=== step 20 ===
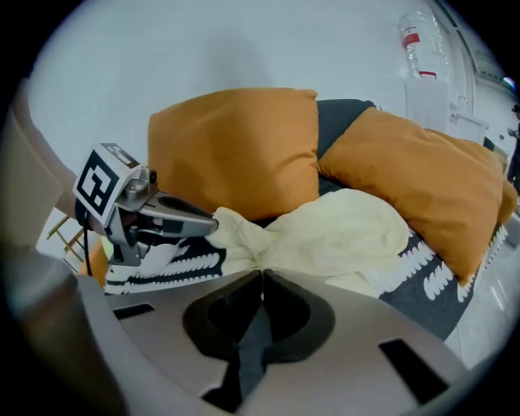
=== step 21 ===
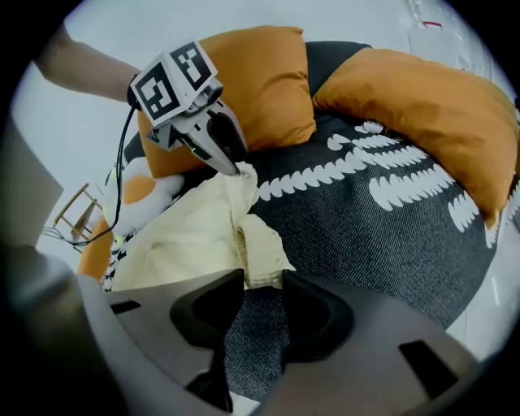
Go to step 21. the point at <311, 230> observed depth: 0.131 m
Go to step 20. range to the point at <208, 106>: 0.233 m
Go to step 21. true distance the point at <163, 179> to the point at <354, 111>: 0.597 m
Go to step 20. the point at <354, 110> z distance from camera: 0.338 m
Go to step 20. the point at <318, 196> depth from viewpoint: 0.323 m
